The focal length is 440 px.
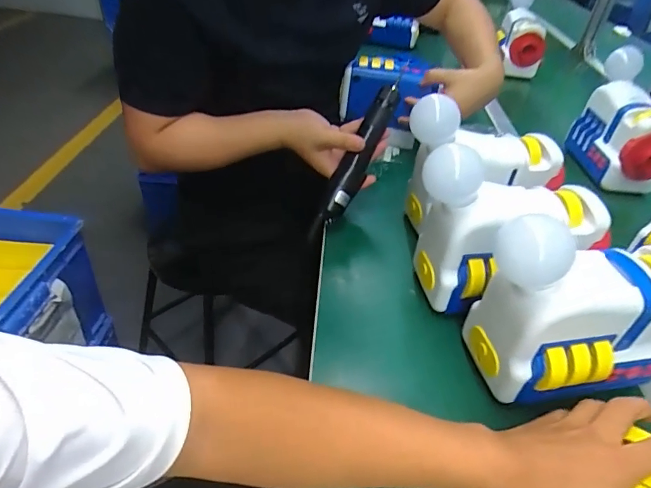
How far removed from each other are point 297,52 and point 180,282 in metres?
0.523

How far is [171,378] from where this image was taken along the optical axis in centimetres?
31.7

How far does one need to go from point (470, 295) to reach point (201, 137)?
1.385 feet

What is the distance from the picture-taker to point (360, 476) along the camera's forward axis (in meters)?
0.331

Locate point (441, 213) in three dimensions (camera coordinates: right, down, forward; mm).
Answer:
(131, -34, 492)

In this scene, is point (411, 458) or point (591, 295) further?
point (591, 295)

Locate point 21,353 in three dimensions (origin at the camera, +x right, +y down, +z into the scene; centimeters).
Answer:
(-18.1, 6.5, 26.5)

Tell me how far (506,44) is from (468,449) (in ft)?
3.914

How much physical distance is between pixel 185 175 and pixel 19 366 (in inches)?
41.81

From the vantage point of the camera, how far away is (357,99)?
808 mm

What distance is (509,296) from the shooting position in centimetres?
39.5

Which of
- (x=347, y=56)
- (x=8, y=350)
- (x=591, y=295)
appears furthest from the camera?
(x=347, y=56)

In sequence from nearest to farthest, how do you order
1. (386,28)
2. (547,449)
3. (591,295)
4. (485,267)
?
(547,449) < (591,295) < (485,267) < (386,28)

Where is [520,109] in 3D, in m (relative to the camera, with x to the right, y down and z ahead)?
(0.519, -0.356, 1.158)

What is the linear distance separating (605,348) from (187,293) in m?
0.784

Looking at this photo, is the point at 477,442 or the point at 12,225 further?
the point at 12,225

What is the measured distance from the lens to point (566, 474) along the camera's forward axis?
0.315m

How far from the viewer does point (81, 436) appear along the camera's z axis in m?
0.257

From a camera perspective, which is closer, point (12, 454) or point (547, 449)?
point (12, 454)

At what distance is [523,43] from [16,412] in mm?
1291

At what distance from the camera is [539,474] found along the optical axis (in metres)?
0.313

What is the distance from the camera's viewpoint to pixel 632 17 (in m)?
1.864

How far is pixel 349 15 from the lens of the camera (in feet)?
2.432
